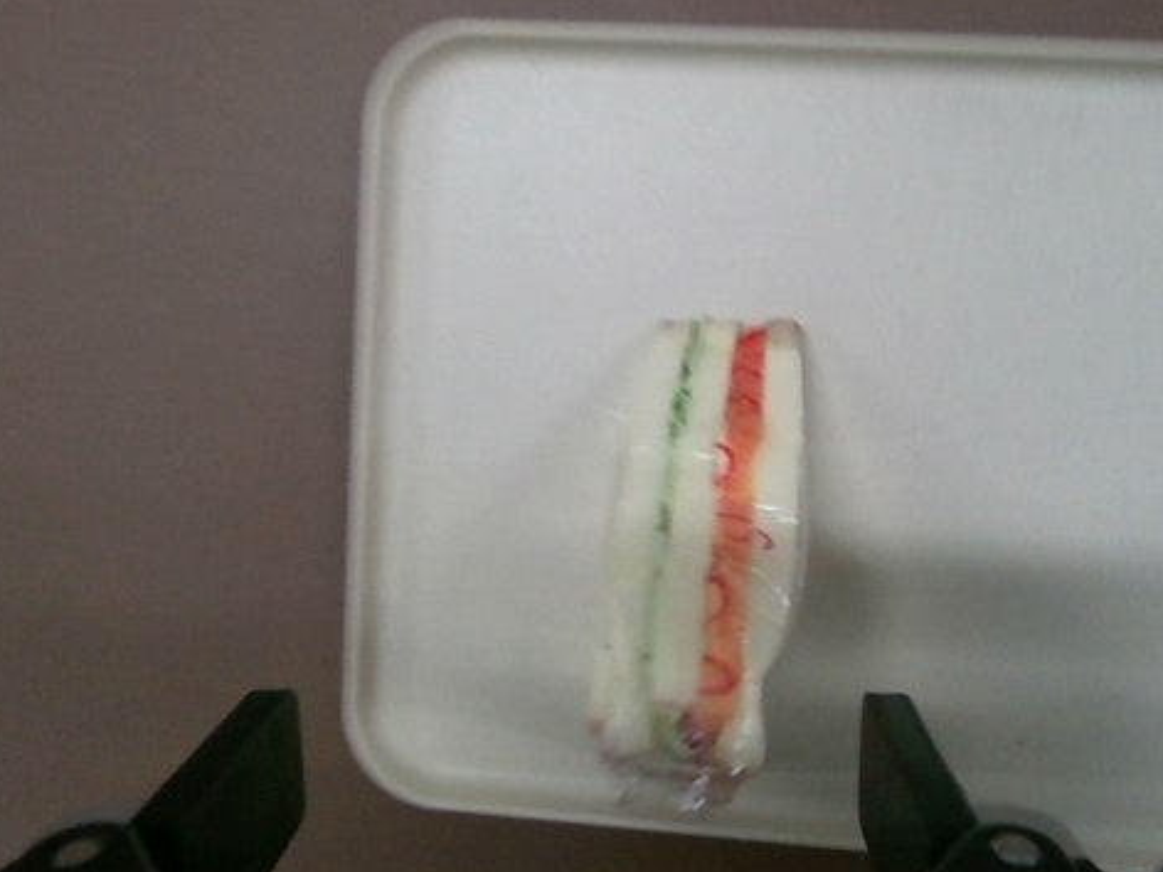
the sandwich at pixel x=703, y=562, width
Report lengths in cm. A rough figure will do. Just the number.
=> 6
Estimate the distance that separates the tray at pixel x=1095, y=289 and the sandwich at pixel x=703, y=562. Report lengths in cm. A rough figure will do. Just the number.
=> 16
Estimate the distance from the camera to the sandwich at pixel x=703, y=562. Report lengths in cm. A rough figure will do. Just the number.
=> 25
